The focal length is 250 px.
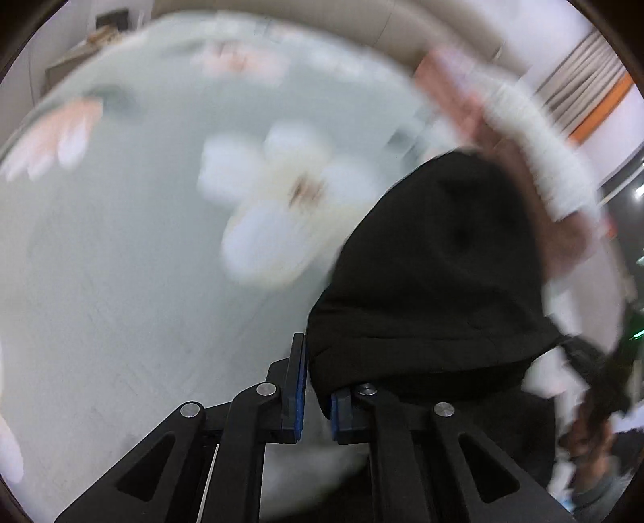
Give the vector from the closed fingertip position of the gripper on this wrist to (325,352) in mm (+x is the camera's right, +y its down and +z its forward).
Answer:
(4, -2, -29)

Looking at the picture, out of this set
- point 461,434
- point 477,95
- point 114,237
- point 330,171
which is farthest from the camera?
point 477,95

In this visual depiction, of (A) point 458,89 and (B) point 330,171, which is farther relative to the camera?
(A) point 458,89

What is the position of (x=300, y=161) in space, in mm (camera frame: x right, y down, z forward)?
(-17, -111, 224)

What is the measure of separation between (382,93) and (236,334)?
59.9 cm

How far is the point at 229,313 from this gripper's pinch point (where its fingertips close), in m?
0.055

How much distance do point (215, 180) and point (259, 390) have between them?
6.53 inches

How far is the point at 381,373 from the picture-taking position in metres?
0.087

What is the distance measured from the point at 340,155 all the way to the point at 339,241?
0.121 meters

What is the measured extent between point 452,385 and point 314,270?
11.8cm

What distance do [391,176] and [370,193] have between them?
0.197ft

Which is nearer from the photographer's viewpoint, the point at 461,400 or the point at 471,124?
the point at 461,400

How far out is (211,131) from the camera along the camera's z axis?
7.80 inches

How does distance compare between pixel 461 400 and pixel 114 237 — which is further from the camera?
pixel 114 237

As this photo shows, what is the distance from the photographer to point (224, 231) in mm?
162

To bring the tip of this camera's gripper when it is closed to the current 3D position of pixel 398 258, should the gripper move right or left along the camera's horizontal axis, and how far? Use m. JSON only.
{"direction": "right", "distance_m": 0.041}

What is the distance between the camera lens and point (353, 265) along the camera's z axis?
0.418 feet

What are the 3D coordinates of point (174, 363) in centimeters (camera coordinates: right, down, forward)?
(-8.0, 4.9, 11.6)

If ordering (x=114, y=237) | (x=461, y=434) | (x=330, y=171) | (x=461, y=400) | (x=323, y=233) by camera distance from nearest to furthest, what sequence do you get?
1. (x=461, y=434)
2. (x=461, y=400)
3. (x=114, y=237)
4. (x=323, y=233)
5. (x=330, y=171)

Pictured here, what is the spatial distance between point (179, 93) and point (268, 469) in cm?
37.3

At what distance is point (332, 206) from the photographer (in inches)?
8.41

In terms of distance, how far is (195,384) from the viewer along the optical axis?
11.6cm

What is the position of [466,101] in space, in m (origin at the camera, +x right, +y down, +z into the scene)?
(0.518, -0.599, 0.586)

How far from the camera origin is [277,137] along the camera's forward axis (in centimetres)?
22.8

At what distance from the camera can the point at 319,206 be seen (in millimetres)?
207

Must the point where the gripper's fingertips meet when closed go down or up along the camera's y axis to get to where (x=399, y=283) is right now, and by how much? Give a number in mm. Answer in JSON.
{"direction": "up", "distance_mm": 31}

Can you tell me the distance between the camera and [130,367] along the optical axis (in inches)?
4.05
